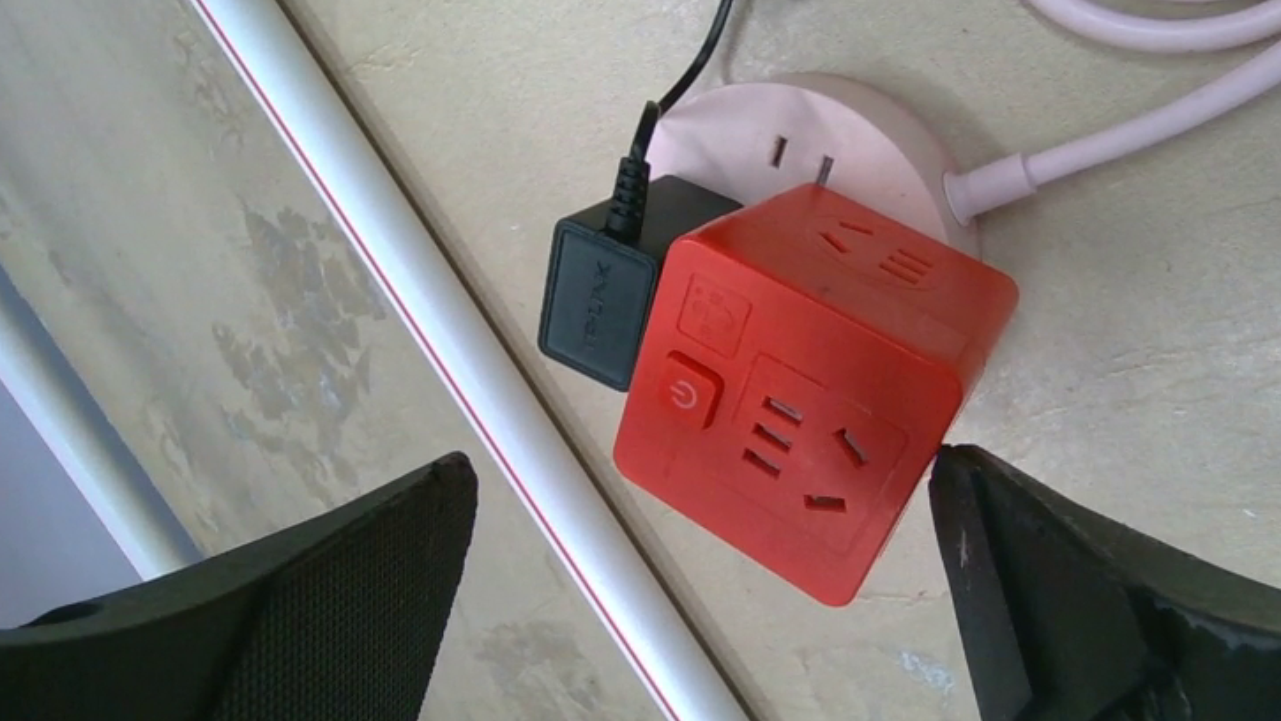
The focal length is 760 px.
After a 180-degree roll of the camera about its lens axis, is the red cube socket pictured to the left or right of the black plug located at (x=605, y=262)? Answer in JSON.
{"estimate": "left"}

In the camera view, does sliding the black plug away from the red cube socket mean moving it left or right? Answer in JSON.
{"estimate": "left"}

